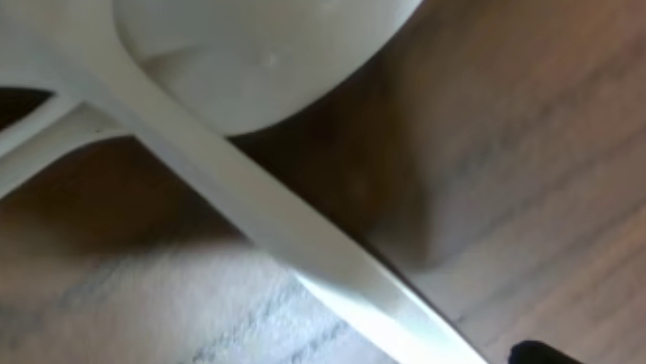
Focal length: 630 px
The spot at pixel (x=207, y=259) or the spot at pixel (x=602, y=343), farther from camera? Answer in a sentence. The spot at pixel (x=602, y=343) is further.
The spot at pixel (x=335, y=226) or the spot at pixel (x=59, y=94), farther from camera? Answer in a sentence. The spot at pixel (x=335, y=226) is further.
The spot at pixel (x=565, y=187) or the spot at pixel (x=96, y=20), farther from camera? Answer in a sentence. The spot at pixel (x=565, y=187) is further.
If you measured straight from the spot at pixel (x=96, y=20) to the spot at pixel (x=335, y=226) with a ruler, what would you get? Tell me briefly. About 52 millimeters.
In this picture, how far from the camera is the spot at pixel (x=600, y=86)? Tell me briefly. Depth: 116 millimeters.
From the spot at pixel (x=59, y=94), how far is the spot at pixel (x=602, y=343)? Tell me briefly. Roughly 113 millimeters.
